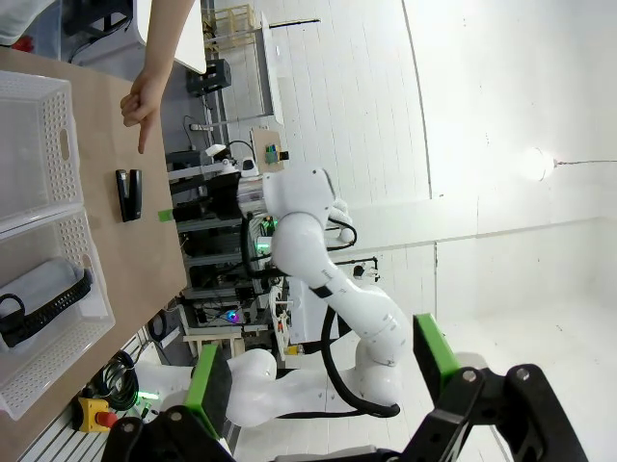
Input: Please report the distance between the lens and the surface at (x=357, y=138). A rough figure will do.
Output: 3.7 meters
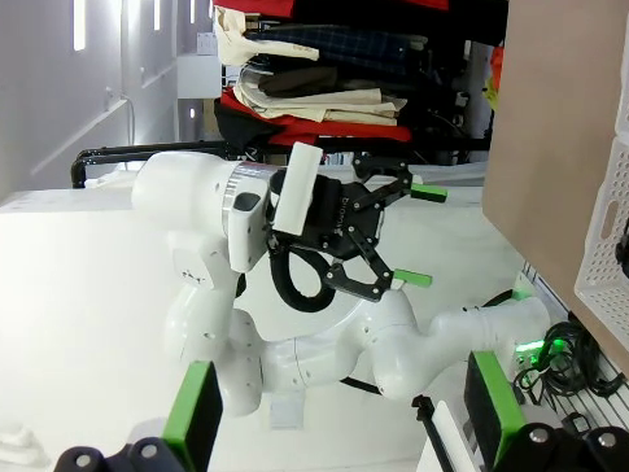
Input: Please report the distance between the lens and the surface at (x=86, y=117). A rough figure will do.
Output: 3.1 meters
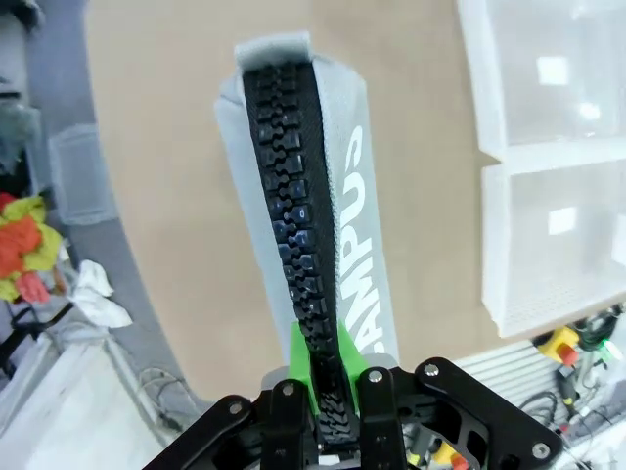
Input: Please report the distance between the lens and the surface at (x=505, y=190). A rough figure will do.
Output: 0.3 meters
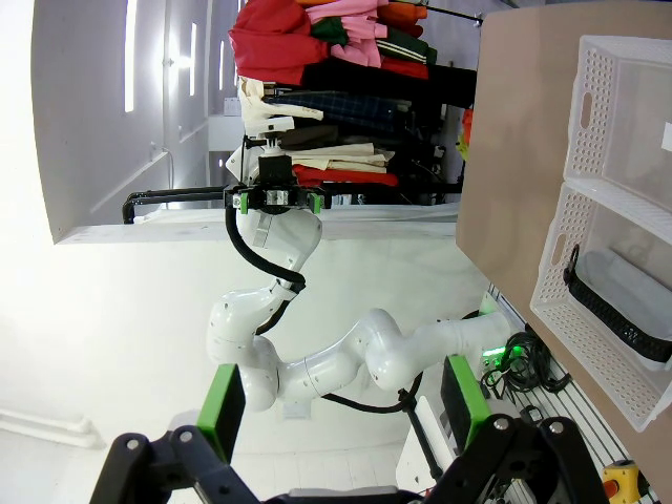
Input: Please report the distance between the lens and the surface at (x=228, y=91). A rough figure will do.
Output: 5.9 meters
